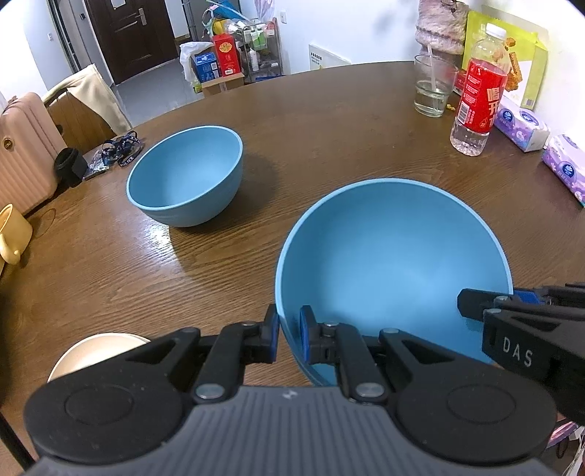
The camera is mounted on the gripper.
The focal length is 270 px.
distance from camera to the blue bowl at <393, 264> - 8 inches
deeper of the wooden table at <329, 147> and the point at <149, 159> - the wooden table at <329, 147>
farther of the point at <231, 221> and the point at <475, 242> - the point at <231, 221>
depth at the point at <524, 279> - 9 inches
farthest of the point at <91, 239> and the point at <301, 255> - the point at <91, 239>
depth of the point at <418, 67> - 15 inches
